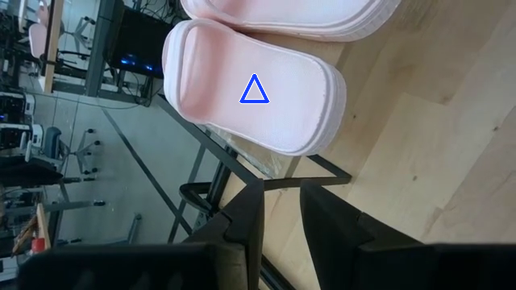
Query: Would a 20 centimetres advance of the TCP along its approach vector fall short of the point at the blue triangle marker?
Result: no
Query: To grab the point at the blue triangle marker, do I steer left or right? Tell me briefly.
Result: Pretty sure it's left.
